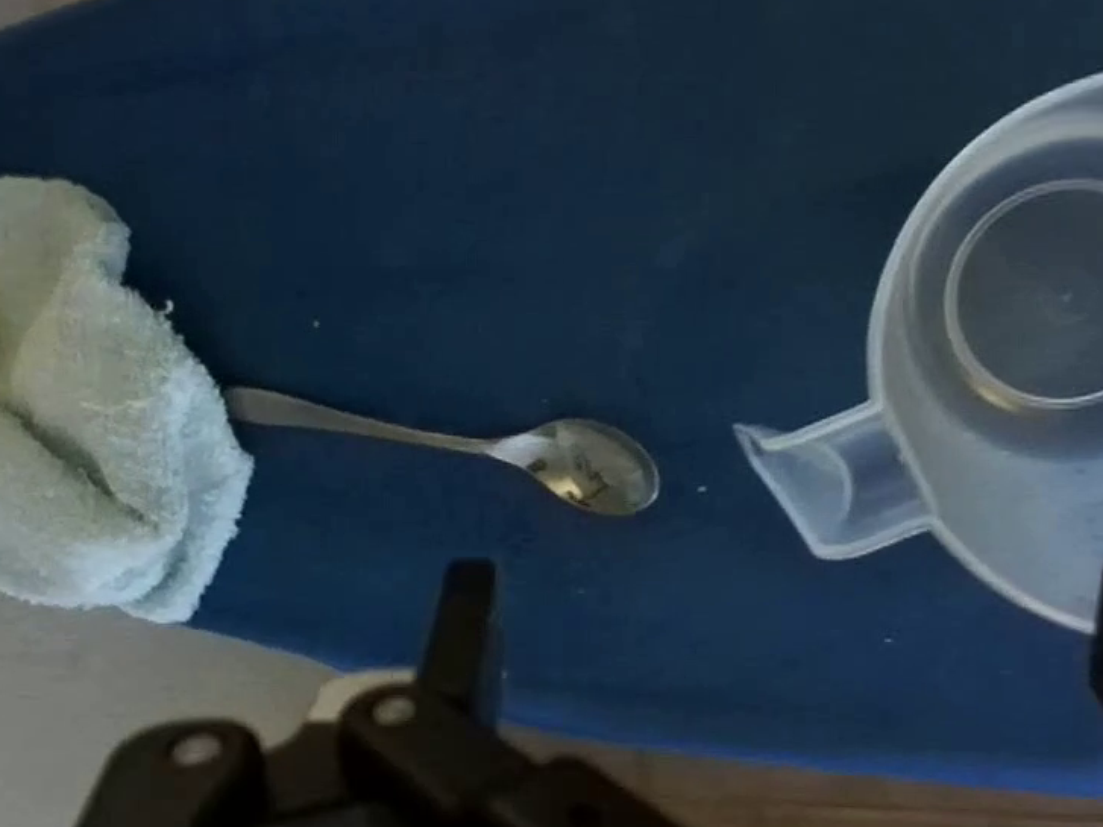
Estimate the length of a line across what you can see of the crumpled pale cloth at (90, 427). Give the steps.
Physical span ≈ 14.8 cm
Endpoints: (65, 607), (120, 218)
Span in the image = √((120 - 65)² + (607 - 218)²) = 393 px
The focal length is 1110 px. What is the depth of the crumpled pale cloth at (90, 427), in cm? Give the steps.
Distance from the camera = focal length × physical span / span in the image = 1110 × 14.8 / 393 = 41.8 cm
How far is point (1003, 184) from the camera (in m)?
0.346
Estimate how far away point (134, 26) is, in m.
0.390
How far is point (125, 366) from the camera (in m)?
0.400
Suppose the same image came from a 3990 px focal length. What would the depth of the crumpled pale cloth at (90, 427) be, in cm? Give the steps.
Distance from the camera = focal length × physical span / span in the image = 3990 × 14.8 / 393 = 150.3 cm
